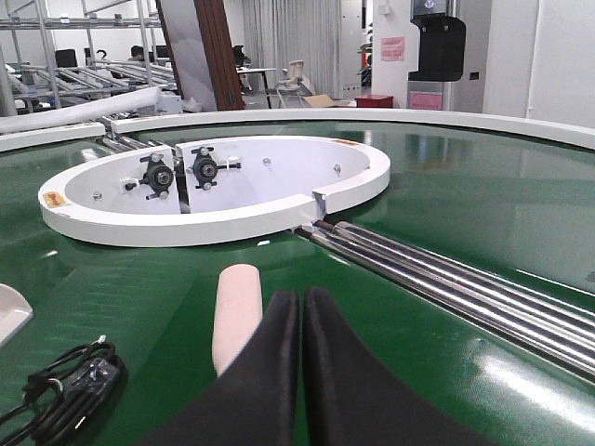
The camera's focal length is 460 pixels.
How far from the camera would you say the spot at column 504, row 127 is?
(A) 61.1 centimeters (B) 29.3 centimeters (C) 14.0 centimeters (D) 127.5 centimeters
D
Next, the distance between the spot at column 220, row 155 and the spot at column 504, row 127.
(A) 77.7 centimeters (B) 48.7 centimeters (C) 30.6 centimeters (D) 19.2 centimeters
A
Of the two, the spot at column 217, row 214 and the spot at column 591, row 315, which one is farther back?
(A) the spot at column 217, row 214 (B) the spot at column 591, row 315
A
